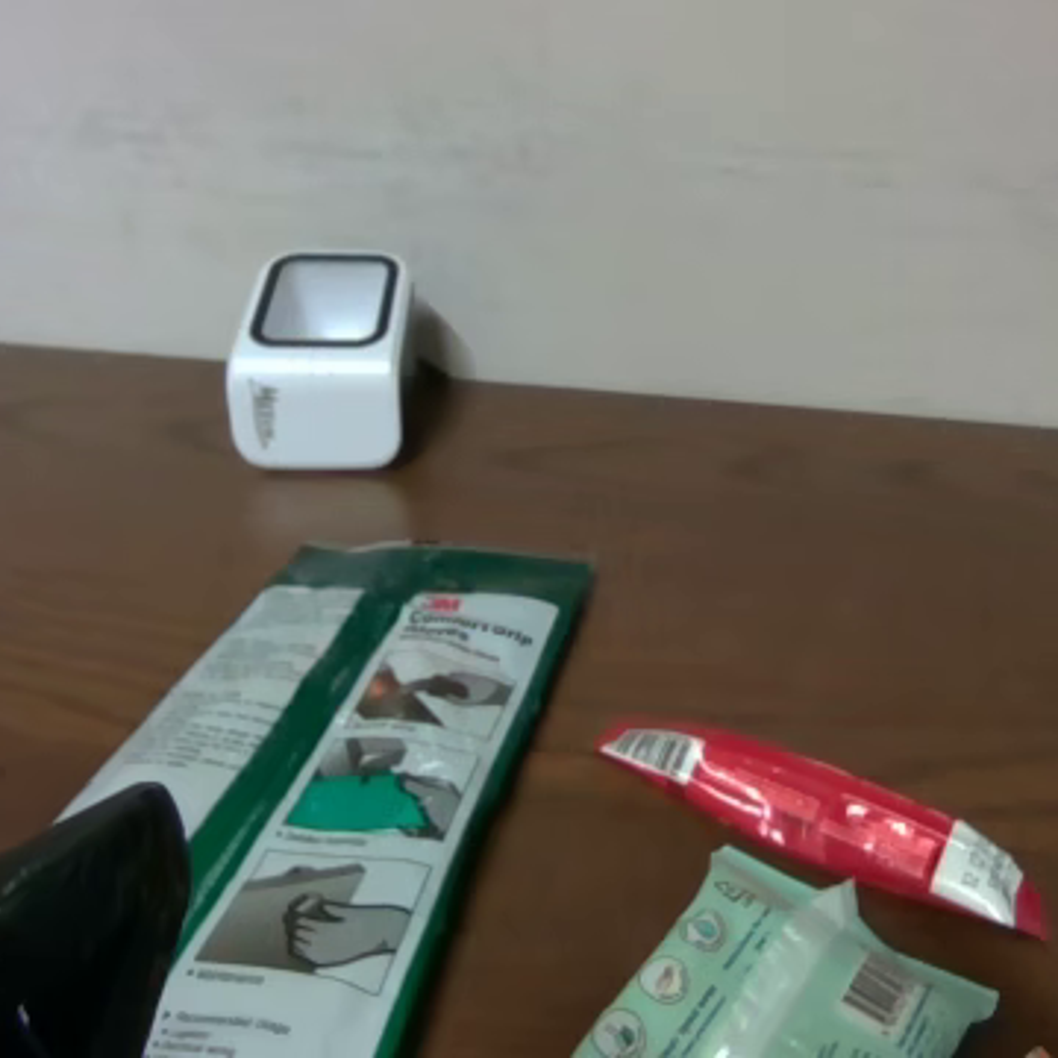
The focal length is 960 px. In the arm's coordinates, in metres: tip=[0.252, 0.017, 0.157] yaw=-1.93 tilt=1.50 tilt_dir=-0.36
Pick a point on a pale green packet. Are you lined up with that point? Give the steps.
Pale green packet: at (771, 980)
Where the gripper would land, going straight down: below the picture
Gap right in the picture ≈ 0.029 m
Gap up in the picture ≈ 0.086 m
Picture right, in the arm's axes = (cos(yaw), sin(yaw)) = (cos(-1.93), sin(-1.93)) = (-0.352, -0.936)
Picture up, in the arm's axes = (-sin(yaw), cos(yaw)) = (0.936, -0.352)
Move = gap right × picture right + gap up × picture up = 0.029 × (-0.352, -0.936) + 0.086 × (0.936, -0.352) = (0.070, -0.057) m
Target = tip + move = (0.252, 0.017) + (0.070, -0.057) = (0.322, -0.040) m
Length of the move = √(0.070² + (-0.057)²) = 0.090 m
Lined up (within 0.02 m)? 0.090 ≥ 0.02, so no
